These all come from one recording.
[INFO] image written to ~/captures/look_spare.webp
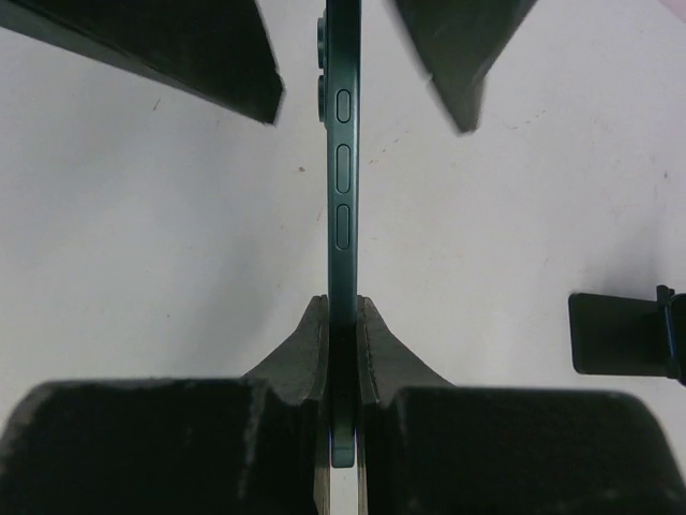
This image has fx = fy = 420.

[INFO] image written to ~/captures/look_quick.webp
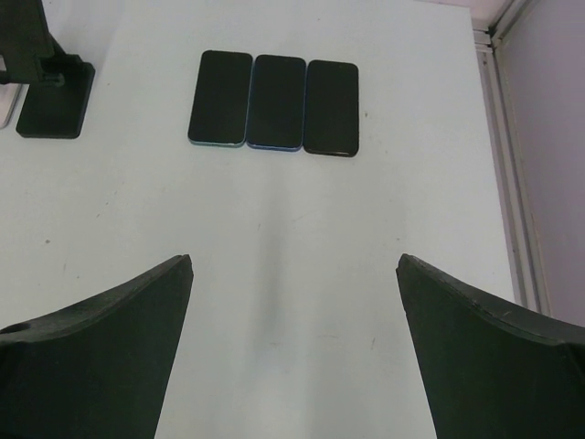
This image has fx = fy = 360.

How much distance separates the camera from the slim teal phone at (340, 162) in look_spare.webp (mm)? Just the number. 103
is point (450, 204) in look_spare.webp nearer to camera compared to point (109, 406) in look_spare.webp no
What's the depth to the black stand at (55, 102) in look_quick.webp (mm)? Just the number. 434
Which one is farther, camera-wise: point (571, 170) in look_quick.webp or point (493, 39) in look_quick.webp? point (493, 39) in look_quick.webp
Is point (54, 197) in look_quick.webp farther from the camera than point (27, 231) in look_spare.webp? yes
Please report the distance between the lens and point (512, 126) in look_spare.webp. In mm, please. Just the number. 387
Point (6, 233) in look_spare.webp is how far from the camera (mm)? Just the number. 235
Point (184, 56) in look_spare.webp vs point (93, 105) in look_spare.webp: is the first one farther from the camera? no
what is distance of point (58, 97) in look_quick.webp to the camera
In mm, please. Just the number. 437
